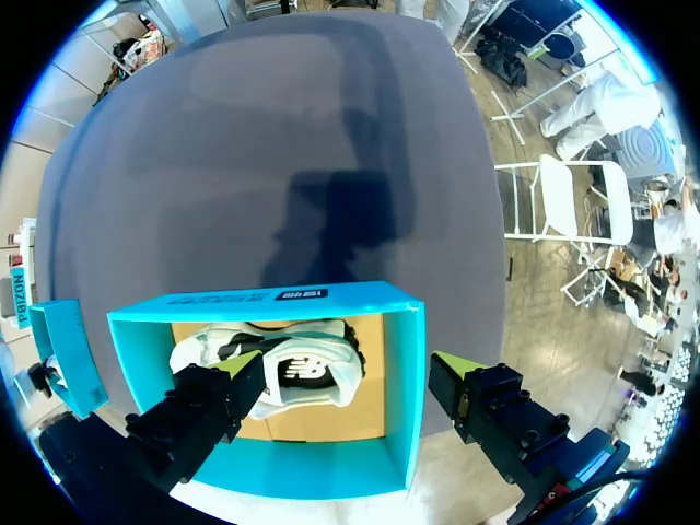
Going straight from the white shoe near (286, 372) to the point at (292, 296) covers 113 millimetres.
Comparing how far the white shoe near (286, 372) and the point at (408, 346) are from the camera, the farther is the white shoe near (286, 372).
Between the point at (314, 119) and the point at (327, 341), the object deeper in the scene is the point at (314, 119).
